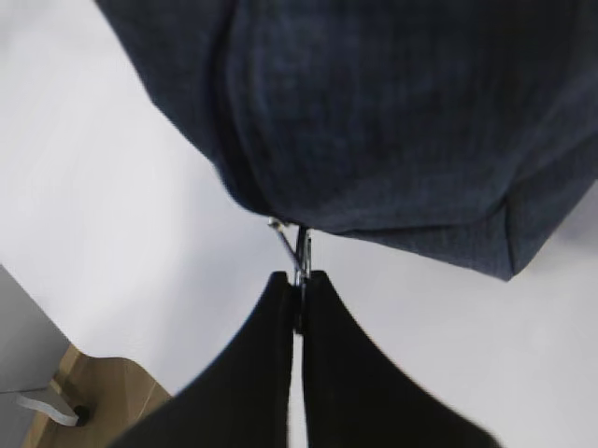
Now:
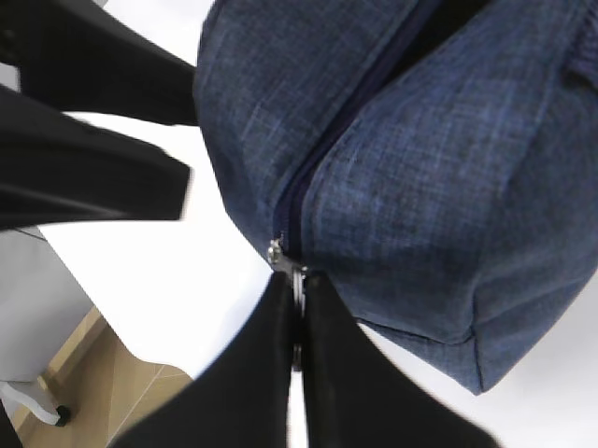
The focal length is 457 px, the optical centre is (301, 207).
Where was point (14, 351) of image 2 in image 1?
[18, 362]
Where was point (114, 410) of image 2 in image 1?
[130, 401]
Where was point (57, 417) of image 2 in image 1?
[76, 418]
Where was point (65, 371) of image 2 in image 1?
[77, 372]
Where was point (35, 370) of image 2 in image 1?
[44, 375]
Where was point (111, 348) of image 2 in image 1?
hidden
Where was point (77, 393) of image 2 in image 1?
[91, 391]
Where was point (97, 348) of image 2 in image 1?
hidden
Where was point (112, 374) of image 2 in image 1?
[122, 366]
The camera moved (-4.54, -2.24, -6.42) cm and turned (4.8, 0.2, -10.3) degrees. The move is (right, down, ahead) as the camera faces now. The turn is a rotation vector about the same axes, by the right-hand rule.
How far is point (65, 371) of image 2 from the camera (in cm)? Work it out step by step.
In image 1: (77, 372)
Lens distortion: small
Without the rotation = (77, 372) rotated by (-4.8, -0.2, 10.3) degrees = (38, 372)
Parallax in x = 38 - 65 = -27 px
Pixels from centre = 38 - 301 = -263 px
Depth = (focal length · move right - pixels from centre · move ahead) / parallax = (457 · (-4.54) - (-263) · (-6.42)) / (-27) = (-2074.78 - 1688.46) / (-27) = -3763.24 / (-27) = 139.4 cm
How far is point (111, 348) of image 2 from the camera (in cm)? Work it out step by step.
In image 1: hidden, so can't triangulate
Estimated depth ≈ 134.4 cm
